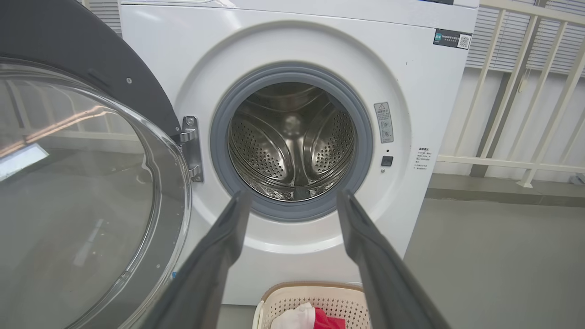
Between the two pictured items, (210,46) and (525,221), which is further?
(525,221)

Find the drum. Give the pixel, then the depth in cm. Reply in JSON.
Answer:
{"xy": [293, 142], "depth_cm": 80.8}

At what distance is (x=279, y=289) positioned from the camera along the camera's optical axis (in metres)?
0.53

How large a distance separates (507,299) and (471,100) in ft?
3.53

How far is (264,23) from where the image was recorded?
1.177 ft

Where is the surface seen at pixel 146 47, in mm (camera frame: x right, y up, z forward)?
(-249, 191, 373)

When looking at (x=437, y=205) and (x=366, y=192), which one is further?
(x=437, y=205)

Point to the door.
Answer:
(68, 182)

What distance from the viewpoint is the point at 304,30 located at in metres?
0.37

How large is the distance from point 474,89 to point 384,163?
1261mm

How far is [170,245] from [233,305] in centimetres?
40.5

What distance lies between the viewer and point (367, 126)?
17.22 inches

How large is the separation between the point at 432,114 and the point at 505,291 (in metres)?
0.76

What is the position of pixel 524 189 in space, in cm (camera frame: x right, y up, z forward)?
(145.7, -19.1, 133.9)

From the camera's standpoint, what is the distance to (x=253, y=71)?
0.41 meters

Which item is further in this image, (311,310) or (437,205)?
(437,205)

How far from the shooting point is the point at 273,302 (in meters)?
0.53

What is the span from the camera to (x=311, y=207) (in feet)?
1.70

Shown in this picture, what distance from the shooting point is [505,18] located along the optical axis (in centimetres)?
108.3
